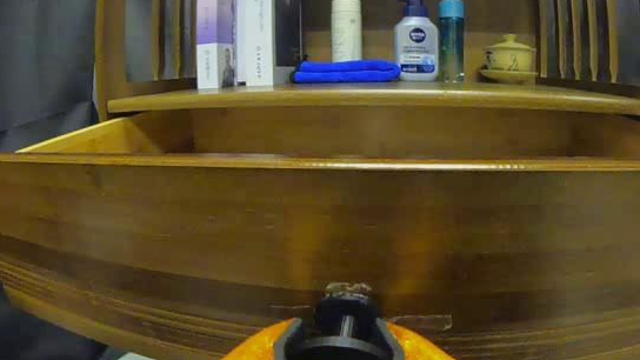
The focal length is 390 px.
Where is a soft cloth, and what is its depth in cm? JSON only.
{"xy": [317, 71], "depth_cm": 47.8}
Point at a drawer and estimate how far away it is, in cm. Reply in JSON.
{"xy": [561, 238], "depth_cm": 14.2}
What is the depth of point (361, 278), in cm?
15.6
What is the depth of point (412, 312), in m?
0.159
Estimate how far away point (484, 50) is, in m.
0.602
